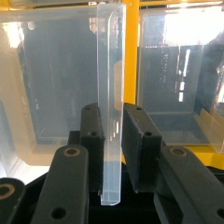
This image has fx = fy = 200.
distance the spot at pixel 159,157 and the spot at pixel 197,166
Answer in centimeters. About 1.4 centimeters.
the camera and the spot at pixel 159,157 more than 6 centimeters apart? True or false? True.
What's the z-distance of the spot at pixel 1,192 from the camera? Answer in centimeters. About 5.5 centimeters.
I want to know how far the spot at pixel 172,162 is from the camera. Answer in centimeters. About 6.9 centimeters.
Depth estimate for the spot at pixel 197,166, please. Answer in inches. About 2.7 inches.
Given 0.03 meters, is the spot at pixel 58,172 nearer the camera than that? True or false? False.
